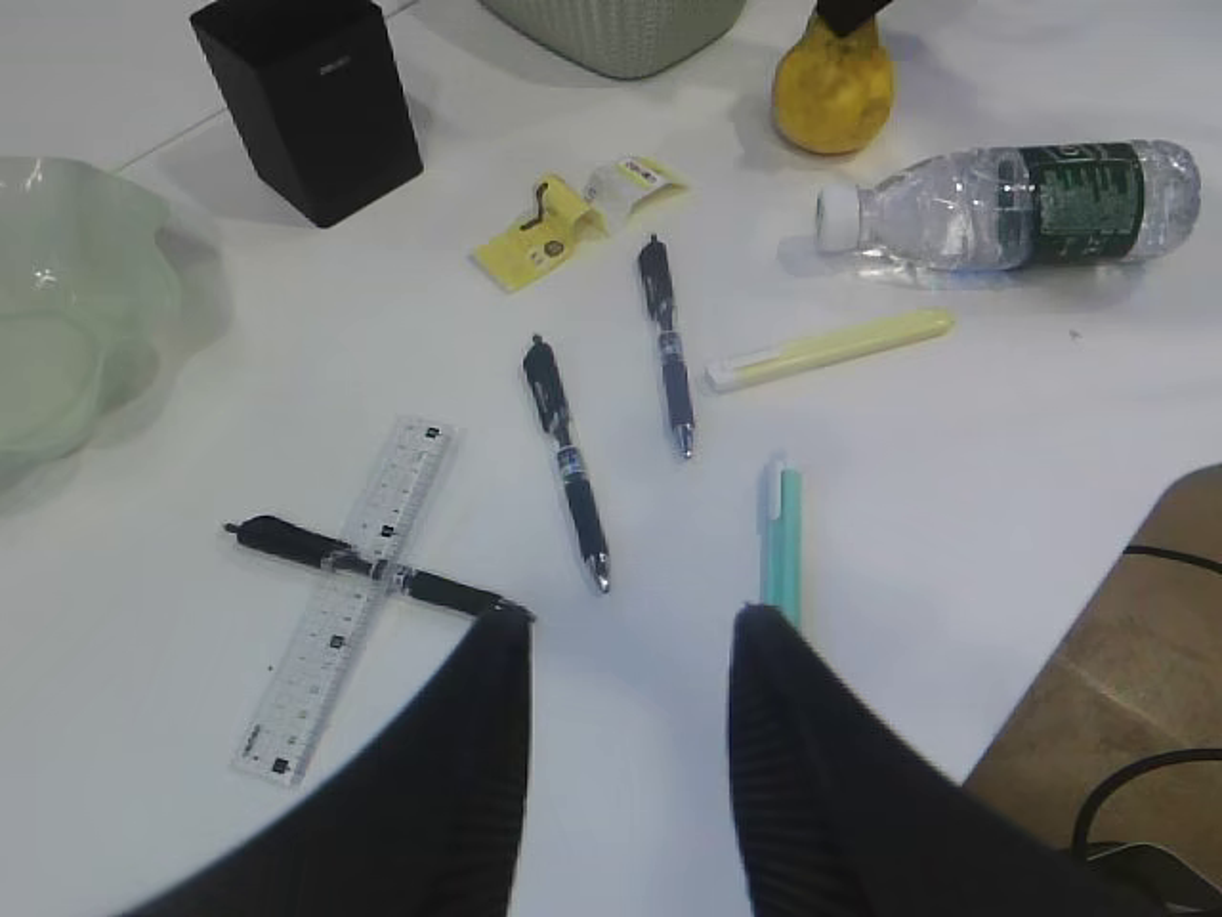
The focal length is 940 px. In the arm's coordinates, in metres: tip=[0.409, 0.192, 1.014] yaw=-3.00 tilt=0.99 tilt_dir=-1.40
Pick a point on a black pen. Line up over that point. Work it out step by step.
Black pen: pixel (361, 570)
Where the gripper would land: below the picture
Gap right in the picture: about -0.120 m
Gap up in the picture: about 0.138 m
Picture right, in the arm's axes = (cos(yaw), sin(yaw)) = (cos(-3.00), sin(-3.00)) = (-0.990, -0.141)
Picture up, in the arm's axes = (-sin(yaw), cos(yaw)) = (0.141, -0.990)
Move = gap right * picture right + gap up * picture up = -0.120 * (-0.990, -0.141) + 0.138 * (0.141, -0.990) = (0.138, -0.120) m
New position = tip + move = (0.409, 0.192) + (0.138, -0.120) = (0.547, 0.072) m
Distance to move = sqrt(0.138^2 + (-0.120)^2) = 0.183 m
Lined up to begin with (within 0.02 m)? 0.183 >= 0.02, so no
